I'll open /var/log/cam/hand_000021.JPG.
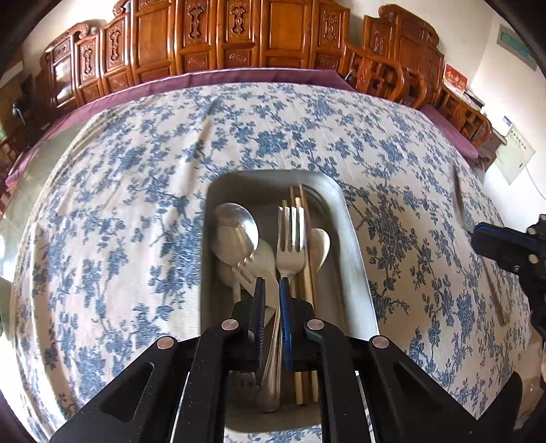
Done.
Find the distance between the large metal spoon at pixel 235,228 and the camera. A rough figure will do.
About 17 cm
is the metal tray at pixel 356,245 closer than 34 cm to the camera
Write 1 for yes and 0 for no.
1
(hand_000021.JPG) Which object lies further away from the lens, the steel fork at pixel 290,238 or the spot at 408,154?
The spot at 408,154
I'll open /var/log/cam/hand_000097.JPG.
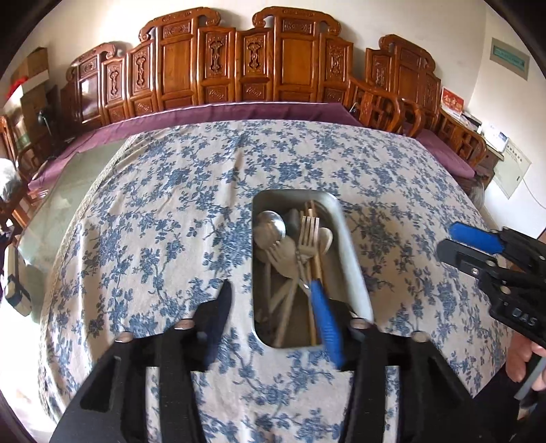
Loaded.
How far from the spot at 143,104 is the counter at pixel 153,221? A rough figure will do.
About 117 cm
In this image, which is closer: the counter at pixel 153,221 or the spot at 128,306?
The spot at 128,306
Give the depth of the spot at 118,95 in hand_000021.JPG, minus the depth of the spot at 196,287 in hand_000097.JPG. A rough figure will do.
44 cm
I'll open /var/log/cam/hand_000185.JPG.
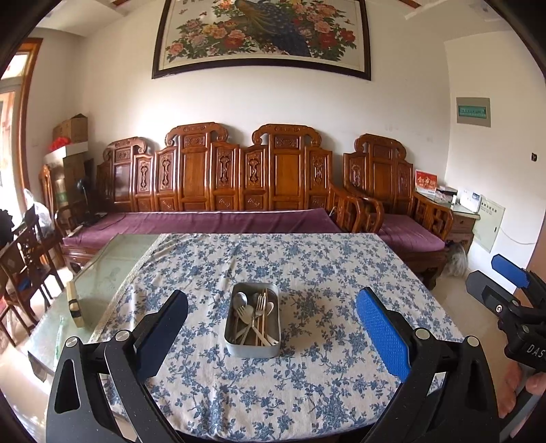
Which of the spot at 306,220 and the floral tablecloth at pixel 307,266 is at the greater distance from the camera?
The spot at 306,220
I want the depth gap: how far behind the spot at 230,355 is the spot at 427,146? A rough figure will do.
About 109 cm
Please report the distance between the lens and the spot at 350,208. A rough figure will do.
About 118 cm
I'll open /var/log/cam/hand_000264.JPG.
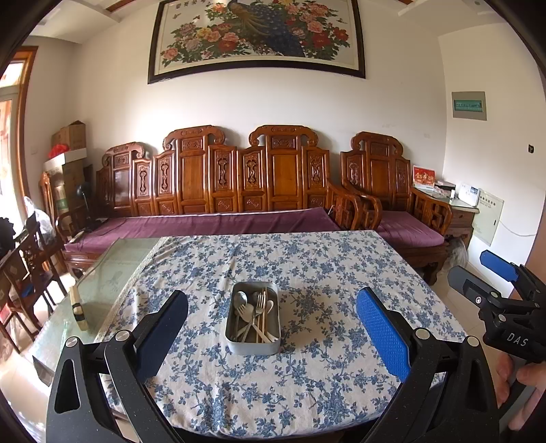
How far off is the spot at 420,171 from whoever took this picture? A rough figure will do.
About 154 cm
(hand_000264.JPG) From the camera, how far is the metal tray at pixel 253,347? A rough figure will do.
About 40 cm
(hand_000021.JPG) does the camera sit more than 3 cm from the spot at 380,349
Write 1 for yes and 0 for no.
1
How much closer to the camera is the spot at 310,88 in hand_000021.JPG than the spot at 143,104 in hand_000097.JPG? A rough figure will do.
50 cm
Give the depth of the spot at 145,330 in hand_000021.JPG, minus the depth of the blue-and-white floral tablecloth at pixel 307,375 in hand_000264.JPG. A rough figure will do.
-21 cm
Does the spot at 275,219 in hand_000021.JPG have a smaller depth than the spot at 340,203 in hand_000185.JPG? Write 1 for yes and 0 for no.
1
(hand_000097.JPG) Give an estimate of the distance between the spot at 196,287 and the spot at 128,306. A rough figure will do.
About 11 cm
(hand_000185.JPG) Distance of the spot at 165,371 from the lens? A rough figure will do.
About 34 cm
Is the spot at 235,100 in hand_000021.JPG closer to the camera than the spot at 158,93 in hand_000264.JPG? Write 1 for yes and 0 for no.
1
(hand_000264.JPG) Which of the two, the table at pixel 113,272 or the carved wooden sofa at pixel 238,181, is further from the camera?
The carved wooden sofa
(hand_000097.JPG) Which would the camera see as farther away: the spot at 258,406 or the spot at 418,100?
The spot at 418,100
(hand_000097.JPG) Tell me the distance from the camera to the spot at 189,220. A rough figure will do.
About 32 cm
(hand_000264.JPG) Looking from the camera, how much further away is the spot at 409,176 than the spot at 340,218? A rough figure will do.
About 24 cm
